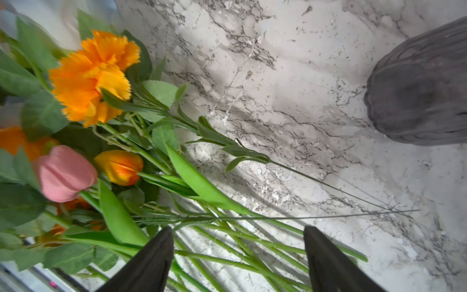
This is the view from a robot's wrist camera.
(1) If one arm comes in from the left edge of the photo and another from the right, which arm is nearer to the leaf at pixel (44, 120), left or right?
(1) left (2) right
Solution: (1) left
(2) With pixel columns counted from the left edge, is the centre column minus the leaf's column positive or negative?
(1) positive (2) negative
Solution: (1) positive
